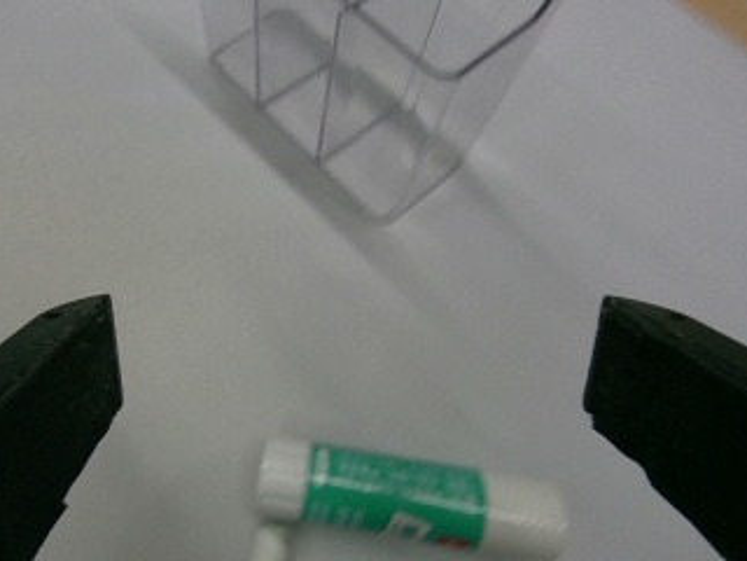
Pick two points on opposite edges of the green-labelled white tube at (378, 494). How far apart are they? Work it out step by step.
Physical span ≈ 9.7 cm
Edges: (259, 474), (565, 526)
Span in the image = √((565 - 259)² + (526 - 474)²) = 310 px
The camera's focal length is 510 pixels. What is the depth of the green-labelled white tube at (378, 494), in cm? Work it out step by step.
Depth = focal length · physical span / span in the image = 510 · 9.7 / 310 = 16.0 cm
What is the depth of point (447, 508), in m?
0.156
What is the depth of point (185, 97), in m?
0.242
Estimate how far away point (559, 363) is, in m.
0.204
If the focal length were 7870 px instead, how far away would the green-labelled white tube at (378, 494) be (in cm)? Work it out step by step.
Depth = focal length · physical span / span in the image = 7870 · 9.7 / 310 = 246.3 cm
